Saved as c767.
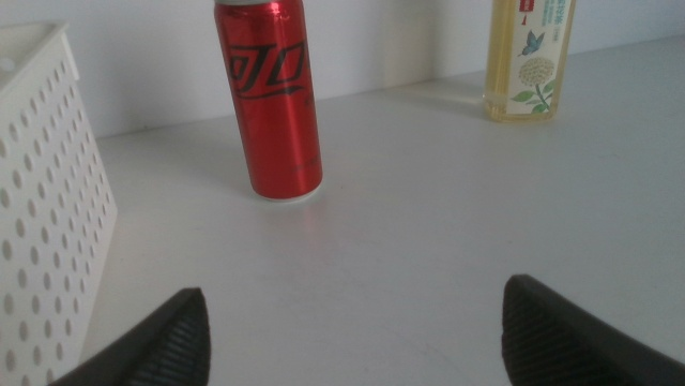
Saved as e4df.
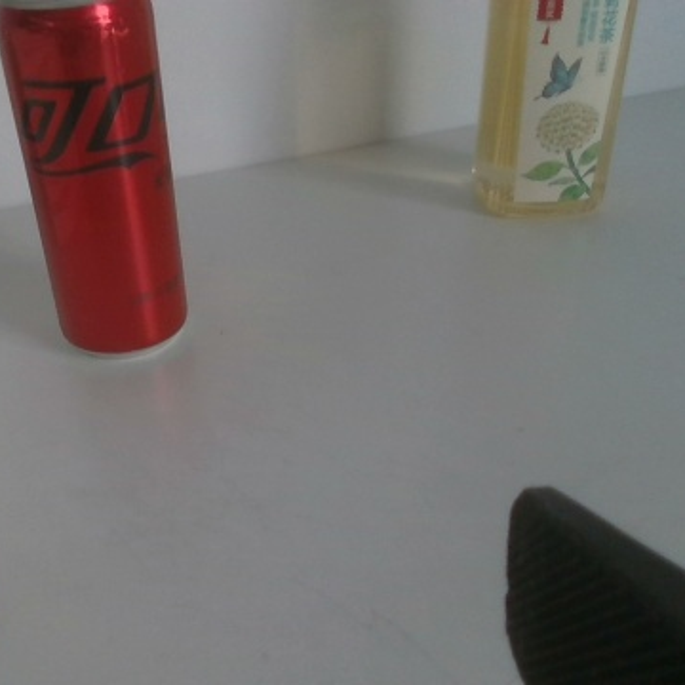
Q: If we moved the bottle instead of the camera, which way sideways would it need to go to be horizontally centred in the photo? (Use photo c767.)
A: Left.
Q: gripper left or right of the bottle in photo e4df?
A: Left.
